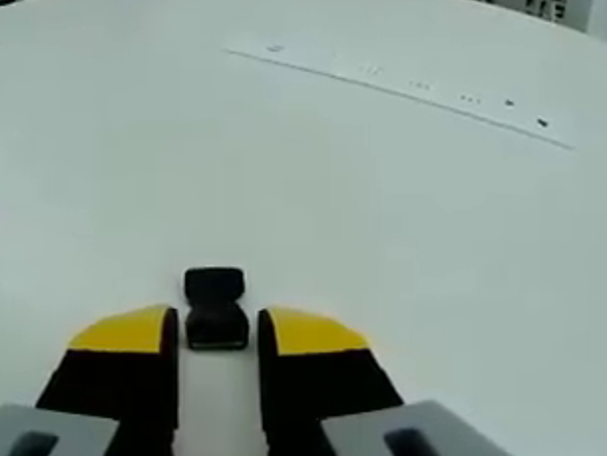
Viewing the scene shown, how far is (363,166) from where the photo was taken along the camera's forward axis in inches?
9.43

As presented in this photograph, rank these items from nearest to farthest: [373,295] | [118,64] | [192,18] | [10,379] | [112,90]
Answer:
[10,379] < [373,295] < [112,90] < [118,64] < [192,18]

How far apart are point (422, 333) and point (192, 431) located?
3.48 inches

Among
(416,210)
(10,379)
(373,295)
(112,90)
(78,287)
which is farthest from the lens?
(112,90)

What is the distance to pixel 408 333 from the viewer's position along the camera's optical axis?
15.3 centimetres

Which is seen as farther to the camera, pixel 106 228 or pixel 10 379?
pixel 106 228

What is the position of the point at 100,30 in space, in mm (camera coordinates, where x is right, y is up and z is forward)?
(-233, 225, 408)

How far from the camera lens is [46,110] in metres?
0.25

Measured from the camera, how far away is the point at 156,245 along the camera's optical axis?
17.0 cm

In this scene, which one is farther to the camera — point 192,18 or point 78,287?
point 192,18

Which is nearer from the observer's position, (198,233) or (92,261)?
(92,261)

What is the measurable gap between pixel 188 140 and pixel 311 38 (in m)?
0.26

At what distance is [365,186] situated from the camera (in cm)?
22.5

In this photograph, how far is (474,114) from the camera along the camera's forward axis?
1.042ft

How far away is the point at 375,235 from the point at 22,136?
217 mm

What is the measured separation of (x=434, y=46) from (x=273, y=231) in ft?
1.28

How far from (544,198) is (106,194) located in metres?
0.25

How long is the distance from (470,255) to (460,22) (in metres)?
0.58

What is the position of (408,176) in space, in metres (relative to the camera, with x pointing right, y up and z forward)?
(0.061, 0.028, 0.238)

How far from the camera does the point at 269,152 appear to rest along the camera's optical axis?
240 mm

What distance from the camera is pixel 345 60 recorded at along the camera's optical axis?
1.252ft

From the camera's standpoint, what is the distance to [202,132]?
249mm

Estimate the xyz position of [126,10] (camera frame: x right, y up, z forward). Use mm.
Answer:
(-237, 292, 481)
